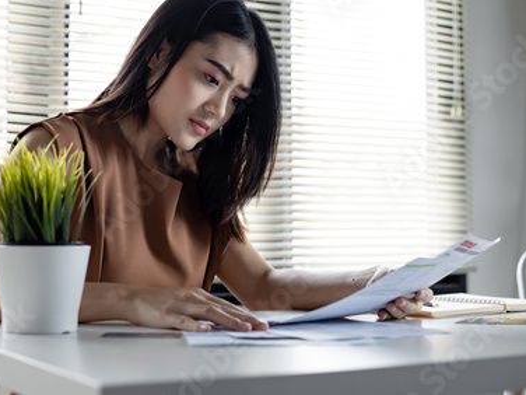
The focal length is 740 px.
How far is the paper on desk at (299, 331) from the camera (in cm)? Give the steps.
Endpoints: (182, 336), (439, 329)
Actual size ≈ 30.2 cm
Size in the image = √((439 - 182)² + (336 - 329)²) = 257 px
Distance from the camera = focal length · actual size / size in the image = 740 · 30.2 / 257 = 87.0 cm
